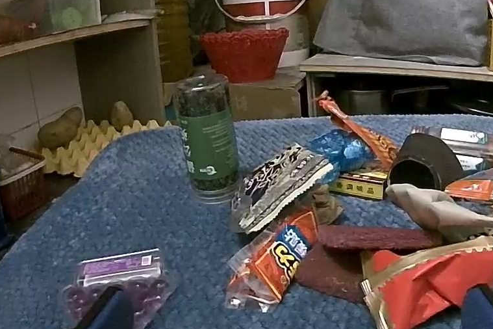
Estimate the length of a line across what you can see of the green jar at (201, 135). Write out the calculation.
Physical size ≈ 5.4 cm
Opposite edges: (183, 138), (234, 130)
Apparent size = √((234 - 183)² + (138 - 130)²) = 52 px
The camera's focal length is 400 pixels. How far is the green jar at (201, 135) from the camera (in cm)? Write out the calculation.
Distance = focal length · physical size / apparent size = 400 · 5.4 / 52 = 41.5 cm
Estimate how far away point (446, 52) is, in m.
0.972
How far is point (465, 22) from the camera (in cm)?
91.8
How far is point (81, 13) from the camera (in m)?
0.711
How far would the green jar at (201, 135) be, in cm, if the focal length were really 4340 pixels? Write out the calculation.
Distance = focal length · physical size / apparent size = 4340 · 5.4 / 52 = 450.7 cm
